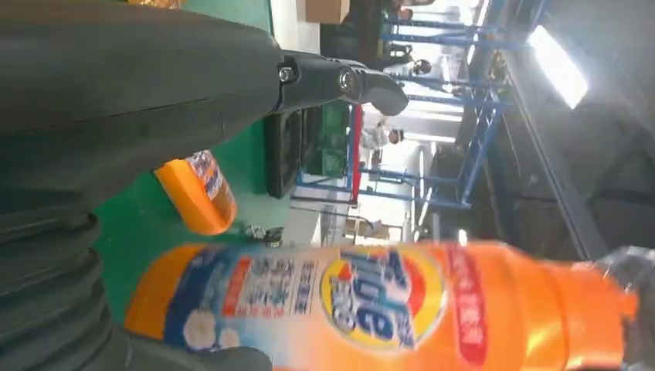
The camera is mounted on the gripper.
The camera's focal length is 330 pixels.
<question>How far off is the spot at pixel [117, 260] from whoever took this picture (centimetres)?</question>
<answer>36.2cm</answer>
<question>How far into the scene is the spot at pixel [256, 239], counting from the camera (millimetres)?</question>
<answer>779mm</answer>
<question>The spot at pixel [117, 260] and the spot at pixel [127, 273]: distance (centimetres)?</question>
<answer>2.7cm</answer>
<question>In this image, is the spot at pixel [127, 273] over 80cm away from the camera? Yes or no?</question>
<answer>no</answer>
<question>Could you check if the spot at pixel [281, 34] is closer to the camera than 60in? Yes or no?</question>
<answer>yes</answer>
